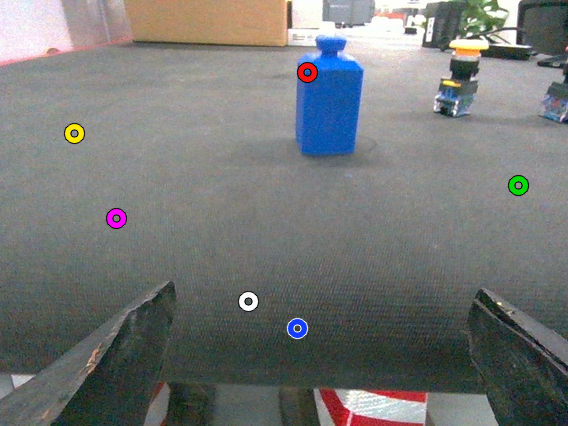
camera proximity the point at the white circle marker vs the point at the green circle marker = The point at the white circle marker.
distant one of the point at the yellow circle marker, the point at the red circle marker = The point at the yellow circle marker.
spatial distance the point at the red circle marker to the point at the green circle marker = 17.8 centimetres.
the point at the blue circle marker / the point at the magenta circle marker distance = 13.2 centimetres.
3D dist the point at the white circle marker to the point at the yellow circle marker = 28.9 centimetres.
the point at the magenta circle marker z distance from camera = 22.0 centimetres.
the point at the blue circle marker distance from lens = 17.1 centimetres.
